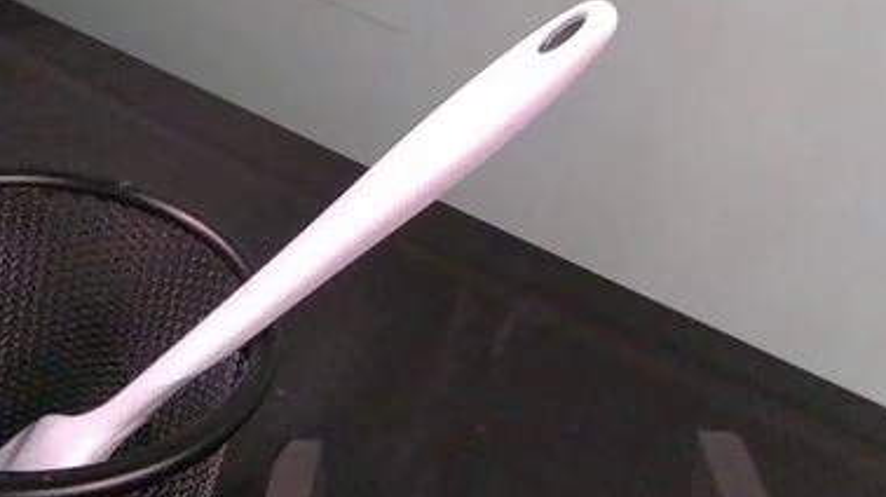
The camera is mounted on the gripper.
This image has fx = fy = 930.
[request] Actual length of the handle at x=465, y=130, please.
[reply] 5.2 inches
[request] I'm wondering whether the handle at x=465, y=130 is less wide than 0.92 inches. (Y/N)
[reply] Y
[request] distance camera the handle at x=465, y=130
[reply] 6.6 inches
